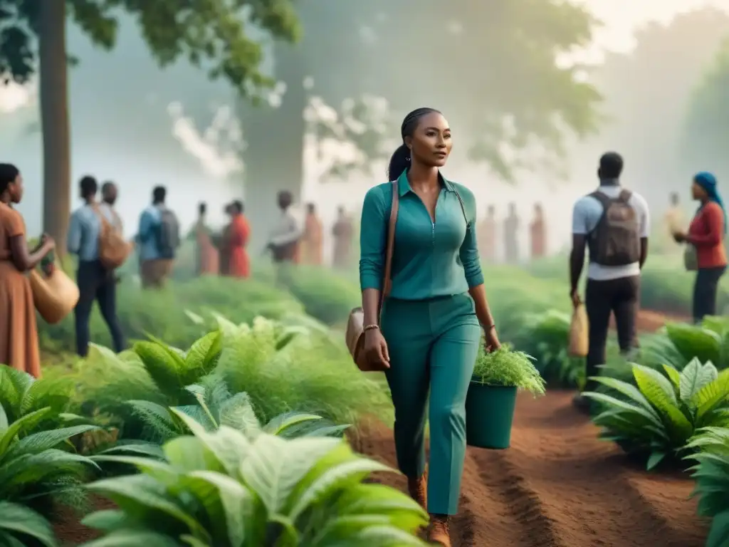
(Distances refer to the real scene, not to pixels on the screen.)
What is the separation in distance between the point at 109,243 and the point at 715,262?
6.27 metres

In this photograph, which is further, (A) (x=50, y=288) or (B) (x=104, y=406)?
(A) (x=50, y=288)

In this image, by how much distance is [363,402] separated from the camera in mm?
6504

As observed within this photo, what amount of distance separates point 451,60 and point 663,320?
1874cm

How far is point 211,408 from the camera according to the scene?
194 inches

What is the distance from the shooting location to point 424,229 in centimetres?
450

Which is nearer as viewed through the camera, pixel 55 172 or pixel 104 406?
pixel 104 406

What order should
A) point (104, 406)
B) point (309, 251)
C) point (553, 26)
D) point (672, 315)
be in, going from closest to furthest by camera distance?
point (104, 406)
point (672, 315)
point (309, 251)
point (553, 26)

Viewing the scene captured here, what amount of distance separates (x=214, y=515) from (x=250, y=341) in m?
3.09

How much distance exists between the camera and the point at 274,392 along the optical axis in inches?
233

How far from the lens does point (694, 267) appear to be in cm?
992

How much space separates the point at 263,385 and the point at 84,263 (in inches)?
170

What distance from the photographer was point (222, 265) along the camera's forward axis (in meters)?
15.9

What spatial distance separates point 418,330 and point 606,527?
5.45 ft

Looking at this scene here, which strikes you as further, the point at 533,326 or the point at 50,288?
the point at 533,326

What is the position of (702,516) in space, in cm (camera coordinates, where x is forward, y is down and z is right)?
(494, 129, 179)

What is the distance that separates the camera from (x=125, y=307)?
1266cm

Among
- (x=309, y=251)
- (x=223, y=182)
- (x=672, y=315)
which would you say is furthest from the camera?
(x=223, y=182)

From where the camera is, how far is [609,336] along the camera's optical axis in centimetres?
1100

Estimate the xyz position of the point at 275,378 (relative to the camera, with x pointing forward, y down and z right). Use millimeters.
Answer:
(5984, 674, -573)

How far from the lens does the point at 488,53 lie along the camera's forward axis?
31.3 meters

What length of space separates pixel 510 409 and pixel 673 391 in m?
1.76

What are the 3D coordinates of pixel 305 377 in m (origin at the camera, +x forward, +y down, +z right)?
(6.30, 0.70, -0.40)
